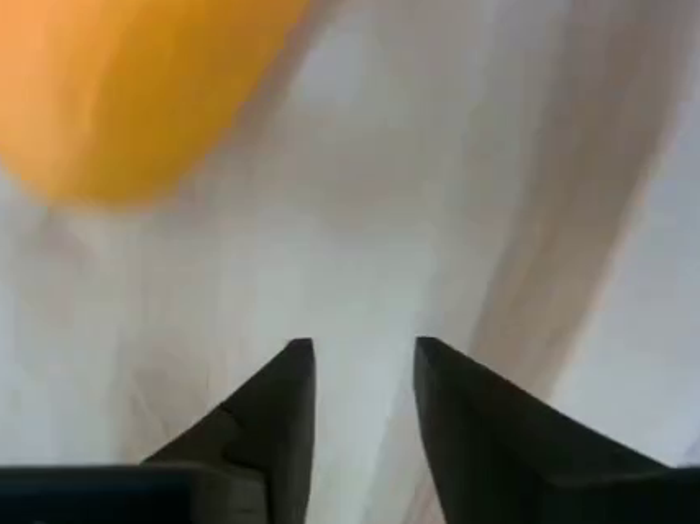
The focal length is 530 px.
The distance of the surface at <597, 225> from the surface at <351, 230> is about 2.4 inches.
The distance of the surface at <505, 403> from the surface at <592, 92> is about 3.2 inches.
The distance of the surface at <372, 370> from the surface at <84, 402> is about 3.8 inches.
